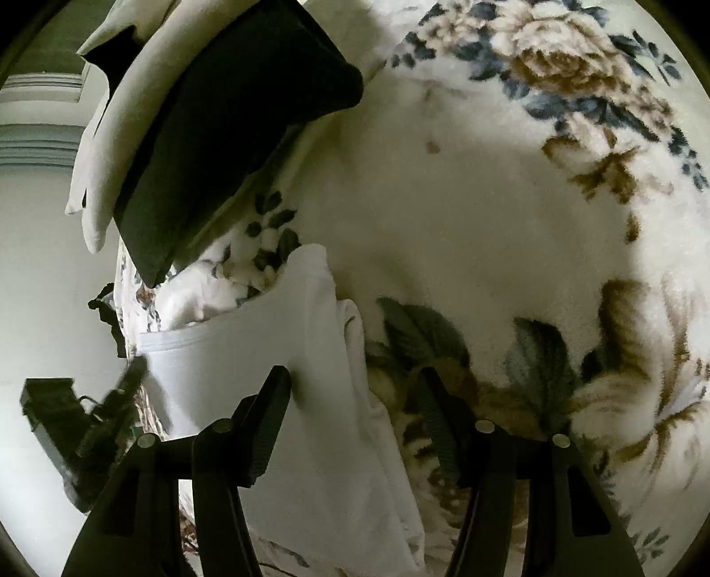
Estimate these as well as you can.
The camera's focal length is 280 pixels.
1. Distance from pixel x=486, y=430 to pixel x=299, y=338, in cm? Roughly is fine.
roughly 8 centimeters
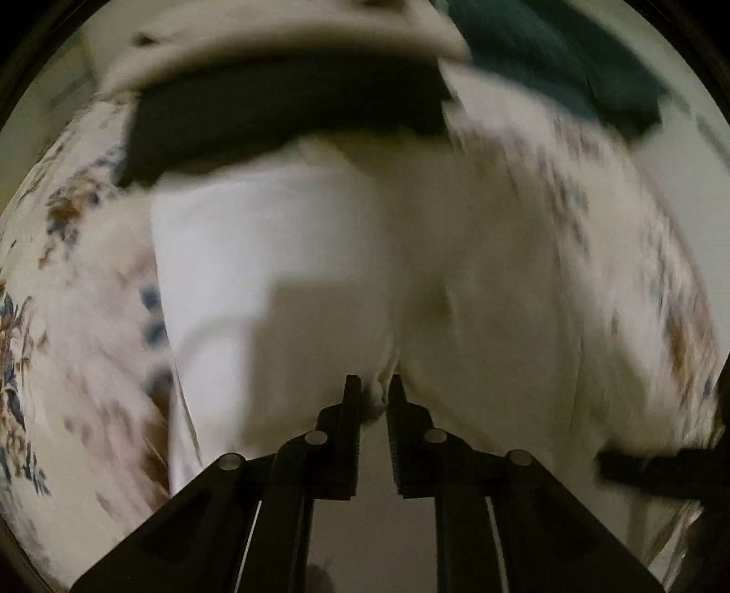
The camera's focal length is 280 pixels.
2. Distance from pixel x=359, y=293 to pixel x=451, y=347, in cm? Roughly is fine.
roughly 6 centimeters
